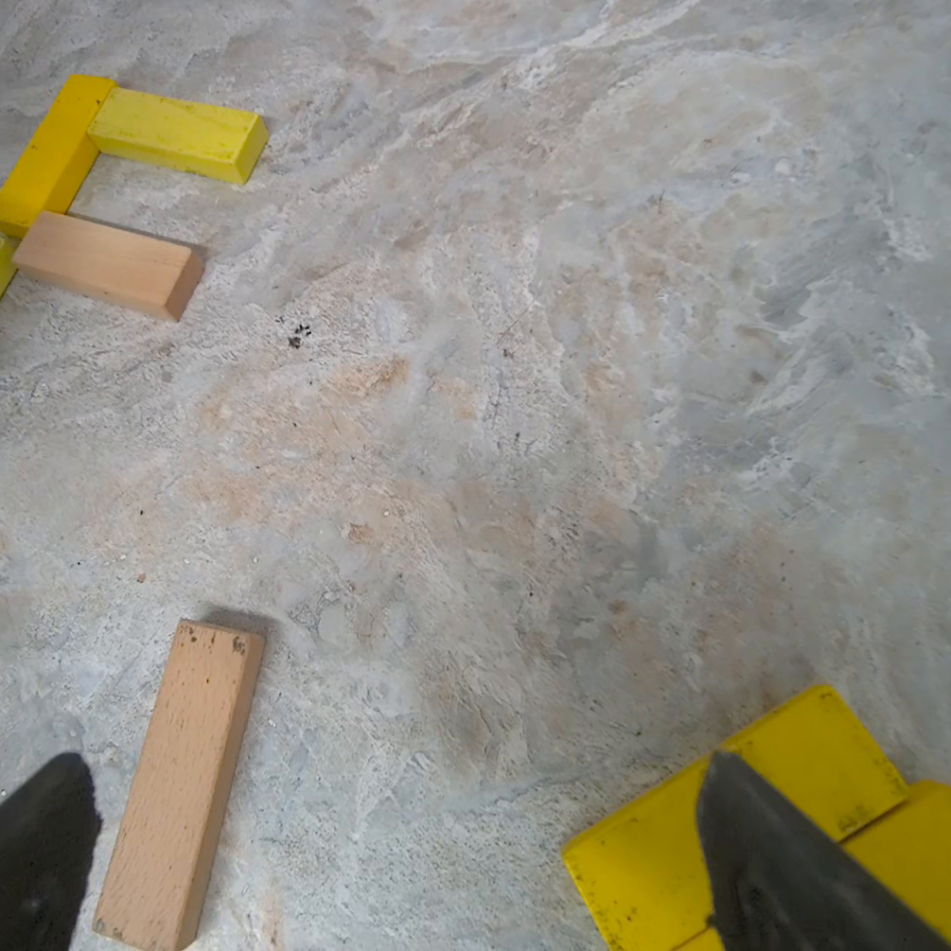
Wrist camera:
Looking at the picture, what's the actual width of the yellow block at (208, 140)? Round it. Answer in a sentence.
The breadth of the yellow block at (208, 140) is about 3 cm.
